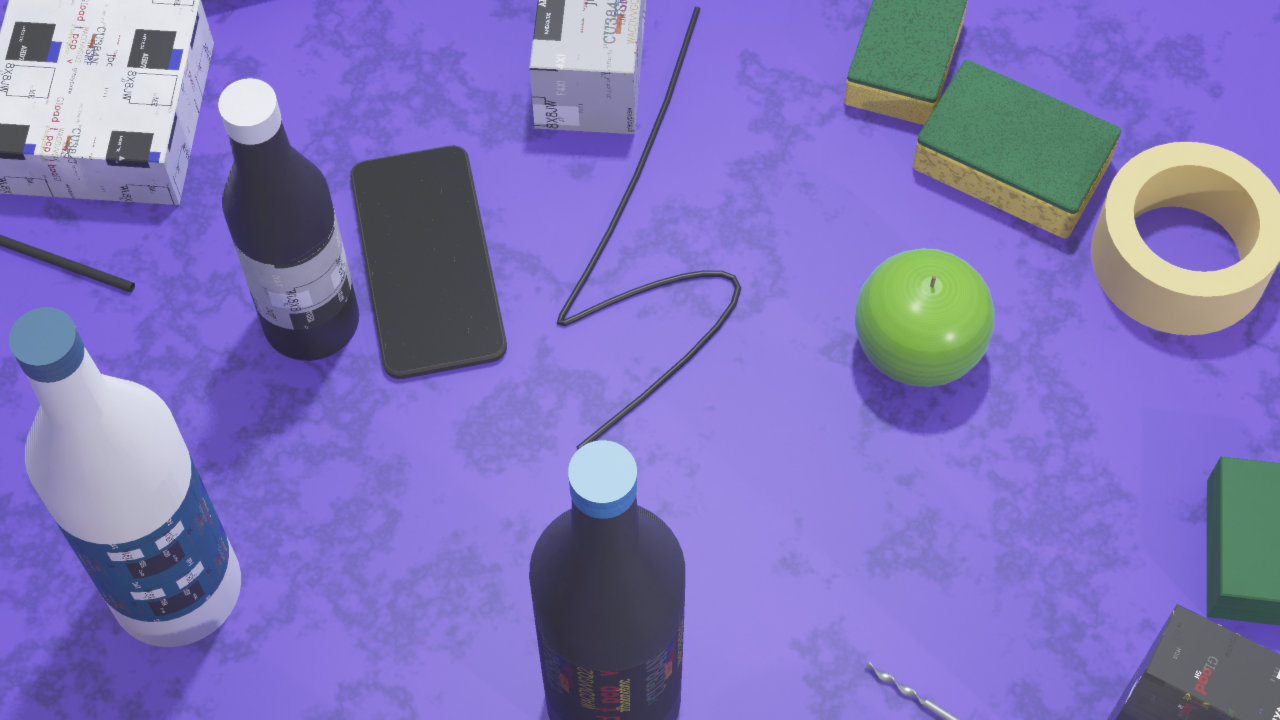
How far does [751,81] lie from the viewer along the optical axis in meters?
1.382

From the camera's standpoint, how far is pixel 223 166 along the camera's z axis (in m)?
1.352

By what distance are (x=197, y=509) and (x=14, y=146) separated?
0.326m

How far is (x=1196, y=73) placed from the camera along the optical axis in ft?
4.537

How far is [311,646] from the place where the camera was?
120.0cm

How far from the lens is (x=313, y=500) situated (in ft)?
4.077

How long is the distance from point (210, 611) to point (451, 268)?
264mm

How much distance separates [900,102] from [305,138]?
0.384 meters

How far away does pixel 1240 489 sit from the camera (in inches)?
47.40

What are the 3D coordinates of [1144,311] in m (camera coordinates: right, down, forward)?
(0.307, -0.030, 1.283)

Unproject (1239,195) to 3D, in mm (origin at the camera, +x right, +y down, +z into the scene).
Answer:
(368, -101, 1293)

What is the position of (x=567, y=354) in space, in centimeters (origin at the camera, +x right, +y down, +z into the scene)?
(-4.4, -0.3, 128.7)

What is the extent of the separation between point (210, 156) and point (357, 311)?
158 millimetres

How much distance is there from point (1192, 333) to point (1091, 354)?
6.4cm

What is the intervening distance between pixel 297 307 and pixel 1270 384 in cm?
58.5

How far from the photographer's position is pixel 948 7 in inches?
53.88

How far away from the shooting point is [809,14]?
1.407 metres

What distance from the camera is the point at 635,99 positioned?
1.342 meters
